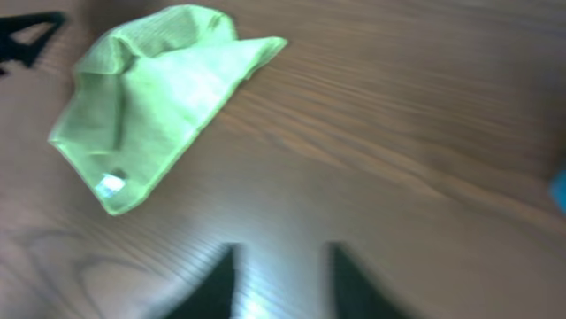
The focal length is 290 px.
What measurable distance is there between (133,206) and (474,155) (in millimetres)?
379

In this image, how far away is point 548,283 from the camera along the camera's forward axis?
0.244 meters

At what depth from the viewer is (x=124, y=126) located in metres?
0.373

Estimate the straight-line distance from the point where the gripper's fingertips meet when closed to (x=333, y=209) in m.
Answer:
0.208

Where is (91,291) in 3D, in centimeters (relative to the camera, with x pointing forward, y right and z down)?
(33.6, -22.3, 15.7)

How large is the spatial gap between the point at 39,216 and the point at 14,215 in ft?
0.137

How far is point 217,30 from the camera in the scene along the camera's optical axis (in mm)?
362

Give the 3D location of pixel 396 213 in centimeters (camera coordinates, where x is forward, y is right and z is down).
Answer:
(28.1, 11.4, 5.5)

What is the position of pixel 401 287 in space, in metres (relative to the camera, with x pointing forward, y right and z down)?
(0.267, 0.113, 0.121)

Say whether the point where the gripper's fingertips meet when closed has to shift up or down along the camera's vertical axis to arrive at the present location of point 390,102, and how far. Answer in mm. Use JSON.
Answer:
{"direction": "up", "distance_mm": 94}

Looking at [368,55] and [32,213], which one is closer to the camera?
[368,55]

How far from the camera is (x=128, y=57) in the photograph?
357 millimetres

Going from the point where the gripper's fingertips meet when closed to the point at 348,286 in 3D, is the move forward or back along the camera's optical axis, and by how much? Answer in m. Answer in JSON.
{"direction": "back", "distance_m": 0.031}

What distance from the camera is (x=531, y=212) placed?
0.841 feet

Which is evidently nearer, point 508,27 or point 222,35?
point 508,27

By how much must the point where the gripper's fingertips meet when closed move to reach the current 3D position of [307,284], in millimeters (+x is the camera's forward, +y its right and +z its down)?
(191, 27, 91)

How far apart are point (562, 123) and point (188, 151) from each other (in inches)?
15.04

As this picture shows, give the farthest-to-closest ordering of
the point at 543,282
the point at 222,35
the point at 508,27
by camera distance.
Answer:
the point at 222,35
the point at 508,27
the point at 543,282

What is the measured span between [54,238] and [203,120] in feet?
0.806

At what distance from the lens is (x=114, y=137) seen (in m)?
0.372

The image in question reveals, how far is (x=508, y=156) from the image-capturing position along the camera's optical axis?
0.269 metres

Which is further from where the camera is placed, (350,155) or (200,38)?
(200,38)

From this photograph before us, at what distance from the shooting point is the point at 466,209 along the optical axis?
26.8 cm

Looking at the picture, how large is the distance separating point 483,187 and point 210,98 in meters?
0.305

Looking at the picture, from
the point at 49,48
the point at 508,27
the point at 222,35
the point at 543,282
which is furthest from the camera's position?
the point at 49,48

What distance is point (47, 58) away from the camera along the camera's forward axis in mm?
430

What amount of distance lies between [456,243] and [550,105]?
0.160 m
